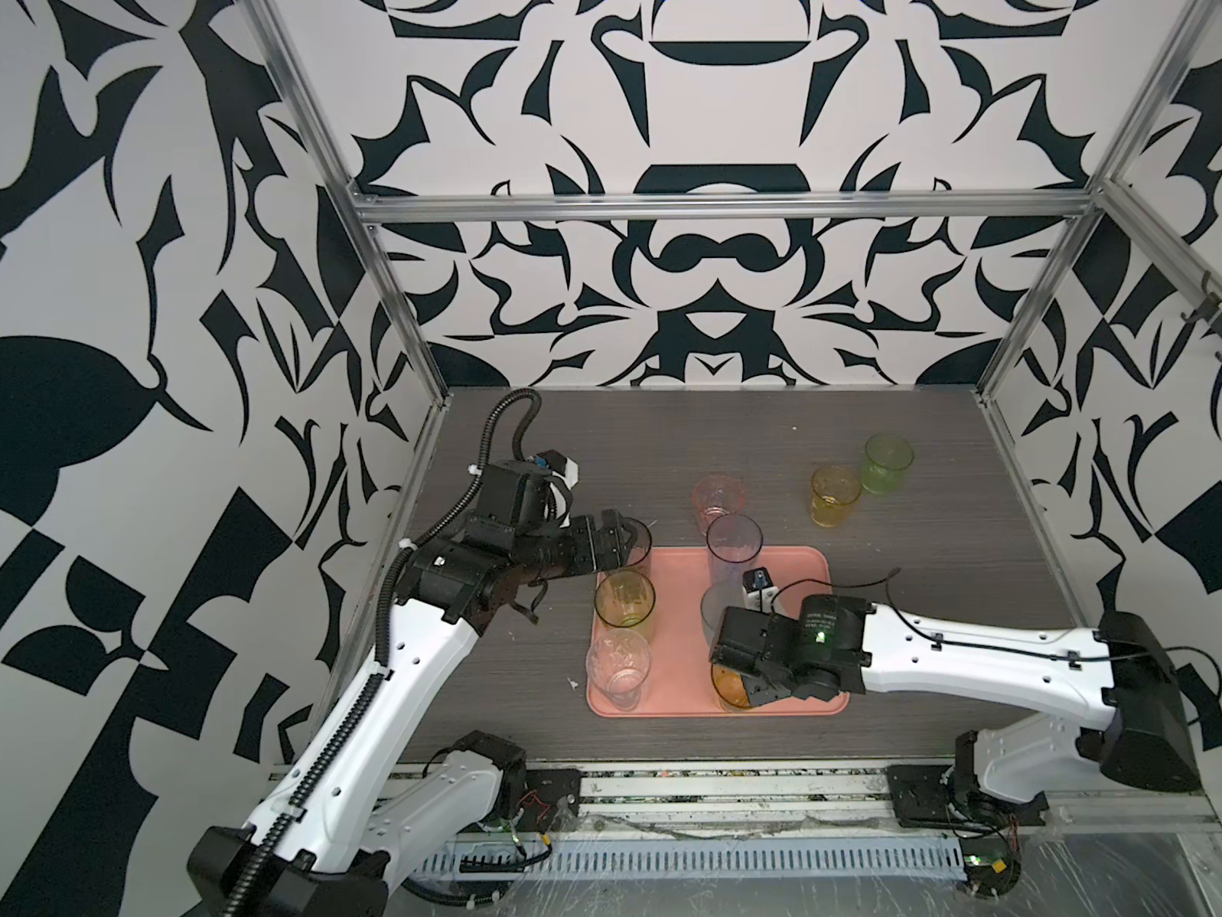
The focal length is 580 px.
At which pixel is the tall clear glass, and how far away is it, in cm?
(620, 669), 84.8 cm
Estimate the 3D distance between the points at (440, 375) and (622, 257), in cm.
50.0
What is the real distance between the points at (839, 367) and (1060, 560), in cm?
55.0
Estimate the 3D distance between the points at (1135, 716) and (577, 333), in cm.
104.2
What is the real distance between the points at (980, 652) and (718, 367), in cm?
87.3
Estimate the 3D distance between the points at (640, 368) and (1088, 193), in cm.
85.2
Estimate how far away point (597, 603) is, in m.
0.785
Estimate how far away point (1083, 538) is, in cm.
99.0
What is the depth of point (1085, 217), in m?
0.964
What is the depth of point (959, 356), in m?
1.228
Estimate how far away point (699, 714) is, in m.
0.819
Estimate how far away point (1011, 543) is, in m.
1.017
